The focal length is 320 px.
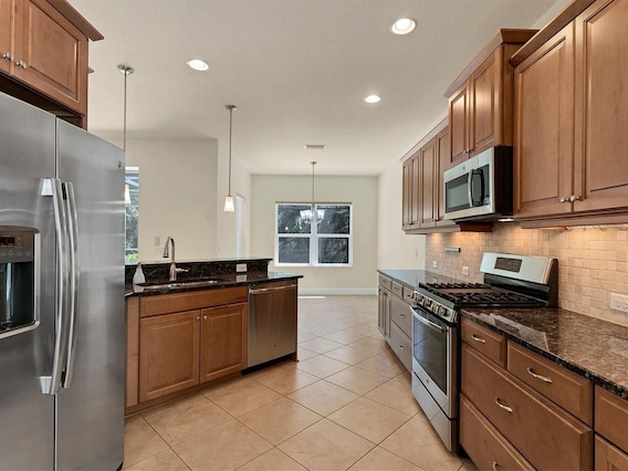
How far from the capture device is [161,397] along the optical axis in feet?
8.59

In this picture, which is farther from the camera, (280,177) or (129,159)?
(280,177)

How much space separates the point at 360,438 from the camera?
2.16 metres

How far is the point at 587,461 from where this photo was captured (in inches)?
40.4

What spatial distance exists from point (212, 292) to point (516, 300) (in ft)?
7.64

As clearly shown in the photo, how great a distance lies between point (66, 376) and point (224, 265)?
2.25 m

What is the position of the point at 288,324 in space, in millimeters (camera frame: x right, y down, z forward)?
(-272, 955, 3489)

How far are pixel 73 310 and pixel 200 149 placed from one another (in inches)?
153

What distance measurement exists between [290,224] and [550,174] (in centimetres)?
621

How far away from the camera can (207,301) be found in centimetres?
282

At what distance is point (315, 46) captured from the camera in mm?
2423

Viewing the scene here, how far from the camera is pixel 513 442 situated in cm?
139

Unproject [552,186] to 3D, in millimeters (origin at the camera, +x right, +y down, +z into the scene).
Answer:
(1206, -249, 1587)

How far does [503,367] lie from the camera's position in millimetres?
1480

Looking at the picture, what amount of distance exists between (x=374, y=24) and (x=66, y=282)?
2.28 meters

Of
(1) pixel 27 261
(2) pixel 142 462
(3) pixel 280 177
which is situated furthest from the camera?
(3) pixel 280 177

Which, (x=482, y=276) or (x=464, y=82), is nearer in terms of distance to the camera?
(x=464, y=82)

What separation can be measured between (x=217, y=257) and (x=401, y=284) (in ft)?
9.57

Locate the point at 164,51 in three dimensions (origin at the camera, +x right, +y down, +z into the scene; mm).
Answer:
(-1153, -1423, 2555)

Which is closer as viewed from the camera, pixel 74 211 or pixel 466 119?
pixel 74 211

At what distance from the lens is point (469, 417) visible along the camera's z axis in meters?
1.80

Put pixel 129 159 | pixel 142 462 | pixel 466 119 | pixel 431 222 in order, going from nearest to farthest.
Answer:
pixel 142 462, pixel 466 119, pixel 431 222, pixel 129 159

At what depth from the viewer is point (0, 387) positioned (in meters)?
1.21
